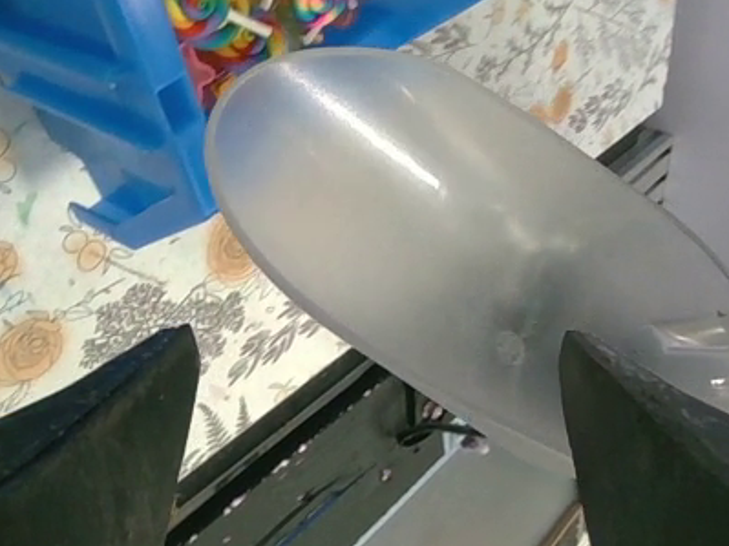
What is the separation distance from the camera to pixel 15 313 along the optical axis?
0.29 meters

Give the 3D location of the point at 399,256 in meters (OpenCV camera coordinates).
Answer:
(0.007, -0.003, 0.149)

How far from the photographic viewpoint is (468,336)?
6.09 inches

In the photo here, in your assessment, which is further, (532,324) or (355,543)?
(355,543)

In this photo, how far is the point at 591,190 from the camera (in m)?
0.16

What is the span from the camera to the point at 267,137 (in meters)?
0.14

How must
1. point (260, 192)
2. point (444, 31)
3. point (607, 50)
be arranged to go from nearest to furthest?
point (260, 192) → point (444, 31) → point (607, 50)

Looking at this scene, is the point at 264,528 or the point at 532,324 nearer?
the point at 532,324

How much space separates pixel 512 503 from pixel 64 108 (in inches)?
25.78

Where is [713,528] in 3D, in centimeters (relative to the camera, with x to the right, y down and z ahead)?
(3.5, 2.6, 7.8)

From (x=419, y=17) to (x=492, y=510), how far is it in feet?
1.78

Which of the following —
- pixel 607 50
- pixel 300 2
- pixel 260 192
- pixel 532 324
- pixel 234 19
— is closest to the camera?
pixel 260 192

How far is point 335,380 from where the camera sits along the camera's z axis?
475mm

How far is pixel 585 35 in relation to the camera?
55.6 centimetres

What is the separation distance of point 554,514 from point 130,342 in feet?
2.19

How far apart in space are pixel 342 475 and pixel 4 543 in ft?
1.46

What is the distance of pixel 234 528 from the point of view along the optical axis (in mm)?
444

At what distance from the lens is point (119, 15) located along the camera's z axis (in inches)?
6.45

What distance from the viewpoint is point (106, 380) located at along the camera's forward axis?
11.2cm

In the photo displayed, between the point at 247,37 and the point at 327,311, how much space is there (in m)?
0.15

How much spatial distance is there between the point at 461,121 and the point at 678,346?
6.5cm

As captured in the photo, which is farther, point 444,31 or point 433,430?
point 433,430

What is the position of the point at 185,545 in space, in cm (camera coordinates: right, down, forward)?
(-9.3, 14.2, 41.7)
